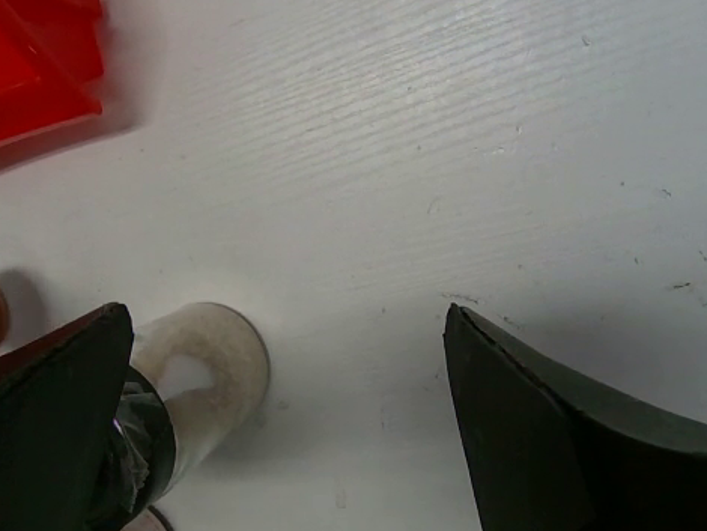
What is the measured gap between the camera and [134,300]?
30.1 cm

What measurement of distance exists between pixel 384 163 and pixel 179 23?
120 millimetres

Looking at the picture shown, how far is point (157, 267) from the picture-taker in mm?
295

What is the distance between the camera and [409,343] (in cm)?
26.7

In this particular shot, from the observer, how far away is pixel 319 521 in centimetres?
29.3

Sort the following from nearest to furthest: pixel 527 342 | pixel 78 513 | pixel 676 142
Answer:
pixel 78 513 → pixel 676 142 → pixel 527 342

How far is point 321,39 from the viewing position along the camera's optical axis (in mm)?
256

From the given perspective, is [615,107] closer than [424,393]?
Yes

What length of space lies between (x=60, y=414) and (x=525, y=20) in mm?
218

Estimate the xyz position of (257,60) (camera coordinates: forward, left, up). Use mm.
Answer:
(265, 44, 94)

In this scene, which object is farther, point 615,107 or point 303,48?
point 303,48

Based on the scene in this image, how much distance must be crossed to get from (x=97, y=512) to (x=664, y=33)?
0.859ft

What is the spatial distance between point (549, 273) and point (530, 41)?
0.305 ft

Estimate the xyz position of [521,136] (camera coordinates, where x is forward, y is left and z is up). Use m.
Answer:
(0.242, -0.067, 0.052)

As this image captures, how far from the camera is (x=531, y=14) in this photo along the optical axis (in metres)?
0.234

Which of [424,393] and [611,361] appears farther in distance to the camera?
[424,393]

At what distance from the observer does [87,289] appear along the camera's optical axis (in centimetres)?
30.8

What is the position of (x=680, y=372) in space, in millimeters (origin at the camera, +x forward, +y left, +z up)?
(241, -128, -42)

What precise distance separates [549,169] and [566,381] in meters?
0.159

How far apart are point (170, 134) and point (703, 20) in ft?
0.744

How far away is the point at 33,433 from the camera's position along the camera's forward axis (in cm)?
9.1

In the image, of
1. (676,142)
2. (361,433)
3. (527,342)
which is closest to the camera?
(676,142)

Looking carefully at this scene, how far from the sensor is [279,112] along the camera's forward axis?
10.47 inches
